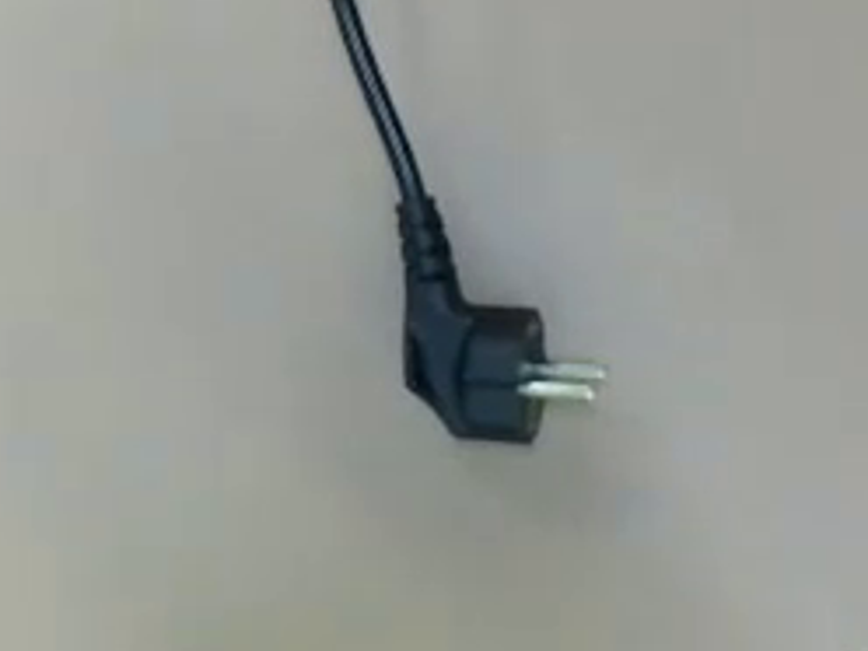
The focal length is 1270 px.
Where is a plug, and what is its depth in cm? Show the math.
Location: (474, 358)
Edge pixels: (411, 391), (494, 306)
Apparent size = √((494 - 411)² + (391 - 306)²) = 119 px
Real size ≈ 3.2 cm
Distance from the camera = focal length × real size / apparent size = 1270 × 3.2 / 119 = 34.2 cm
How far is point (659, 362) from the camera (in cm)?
35.2
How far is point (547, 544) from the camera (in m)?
0.35
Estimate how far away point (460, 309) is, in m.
0.33
